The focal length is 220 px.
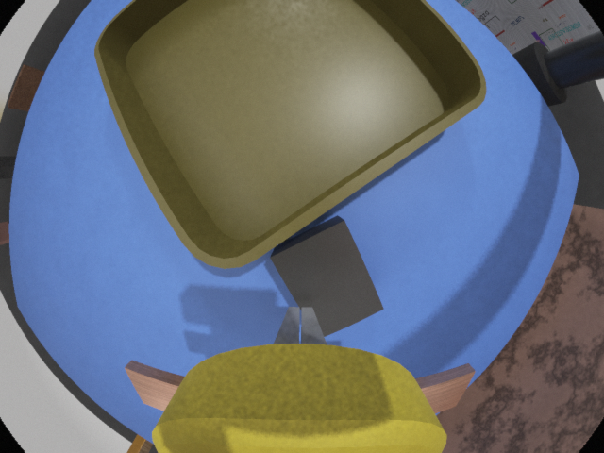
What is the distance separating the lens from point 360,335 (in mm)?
165

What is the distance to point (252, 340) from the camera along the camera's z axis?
0.17 meters

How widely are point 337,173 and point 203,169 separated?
0.09 m

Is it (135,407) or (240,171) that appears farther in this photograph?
(135,407)

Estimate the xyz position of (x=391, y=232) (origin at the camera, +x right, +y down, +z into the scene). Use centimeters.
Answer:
(6.4, 0.4, 15.0)

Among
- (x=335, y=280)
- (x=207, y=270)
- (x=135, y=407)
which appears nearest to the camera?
(x=335, y=280)

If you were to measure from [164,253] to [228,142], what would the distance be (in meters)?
0.10

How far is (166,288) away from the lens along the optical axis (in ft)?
0.52

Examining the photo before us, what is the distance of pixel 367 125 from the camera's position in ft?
0.44

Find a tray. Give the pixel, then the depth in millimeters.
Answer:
[276,107], 133 millimeters

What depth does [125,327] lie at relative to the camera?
0.17 m

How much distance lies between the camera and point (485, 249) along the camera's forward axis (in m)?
0.15

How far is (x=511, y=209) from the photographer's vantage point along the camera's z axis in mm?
147

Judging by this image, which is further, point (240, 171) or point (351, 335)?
point (351, 335)

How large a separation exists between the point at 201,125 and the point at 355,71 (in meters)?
0.12

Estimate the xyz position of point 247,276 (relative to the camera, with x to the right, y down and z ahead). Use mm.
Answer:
(-39, 36, 155)

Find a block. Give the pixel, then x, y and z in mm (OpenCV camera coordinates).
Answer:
(327,276), at (15, 29, 129)

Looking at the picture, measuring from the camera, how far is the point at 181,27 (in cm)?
11.7

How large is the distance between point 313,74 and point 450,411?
1.714 ft
